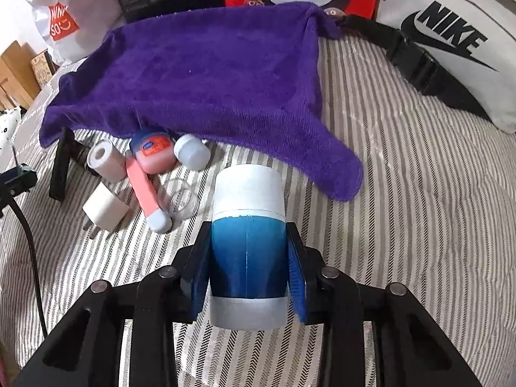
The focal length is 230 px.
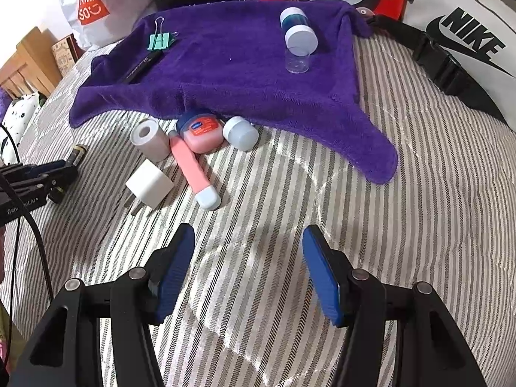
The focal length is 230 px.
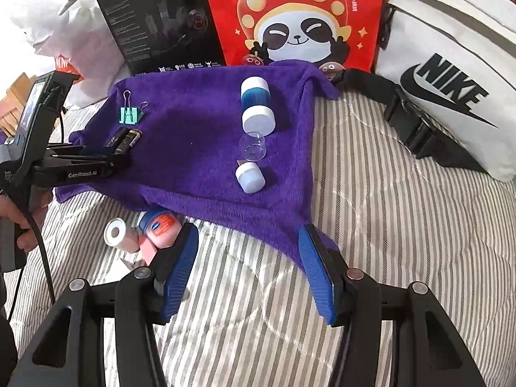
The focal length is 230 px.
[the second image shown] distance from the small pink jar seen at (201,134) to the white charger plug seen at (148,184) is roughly 58 mm
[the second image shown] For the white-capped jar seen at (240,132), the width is 29 mm.
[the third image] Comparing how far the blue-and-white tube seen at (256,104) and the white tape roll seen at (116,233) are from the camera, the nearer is the white tape roll.
